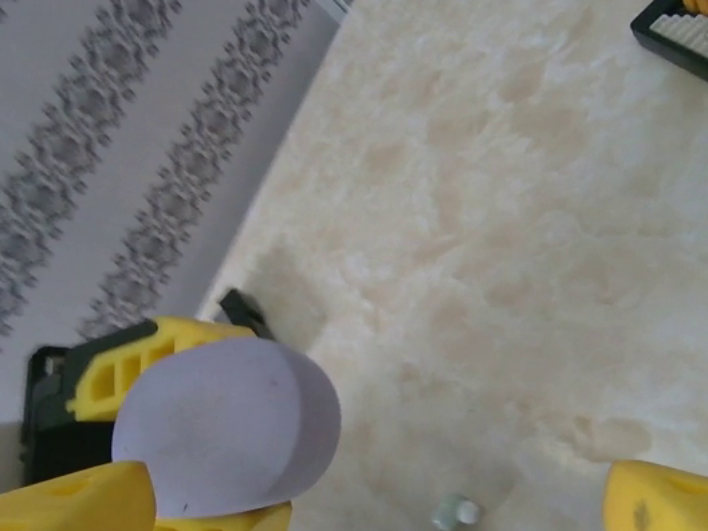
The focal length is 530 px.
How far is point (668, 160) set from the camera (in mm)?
297

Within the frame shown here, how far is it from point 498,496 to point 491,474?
0.043ft

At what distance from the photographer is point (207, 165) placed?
69.3 cm

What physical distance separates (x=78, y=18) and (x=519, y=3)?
0.462 m

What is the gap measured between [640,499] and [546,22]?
0.425m

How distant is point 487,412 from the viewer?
1.031 feet

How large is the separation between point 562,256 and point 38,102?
55.9 centimetres

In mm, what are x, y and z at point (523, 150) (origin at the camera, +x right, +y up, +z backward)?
(123, 83, -382)

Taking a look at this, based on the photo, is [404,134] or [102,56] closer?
[404,134]

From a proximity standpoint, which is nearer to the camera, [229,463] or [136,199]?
[229,463]

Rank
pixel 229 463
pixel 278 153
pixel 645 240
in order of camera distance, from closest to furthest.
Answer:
1. pixel 229 463
2. pixel 645 240
3. pixel 278 153

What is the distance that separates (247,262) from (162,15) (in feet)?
1.006

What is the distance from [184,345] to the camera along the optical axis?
6.08 inches

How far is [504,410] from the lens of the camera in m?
0.306

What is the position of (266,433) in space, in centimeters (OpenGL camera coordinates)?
(-2.0, -3.8, -11.8)

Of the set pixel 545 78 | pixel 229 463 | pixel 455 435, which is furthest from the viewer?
pixel 545 78

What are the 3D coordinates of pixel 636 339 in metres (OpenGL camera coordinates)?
(0.148, -0.039, -0.268)

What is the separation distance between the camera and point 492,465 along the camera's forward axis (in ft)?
0.976

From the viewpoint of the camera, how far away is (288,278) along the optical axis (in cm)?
54.2

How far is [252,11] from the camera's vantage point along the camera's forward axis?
0.696 meters

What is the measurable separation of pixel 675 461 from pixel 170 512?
0.222 meters

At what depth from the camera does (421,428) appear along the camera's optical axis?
1.132 ft
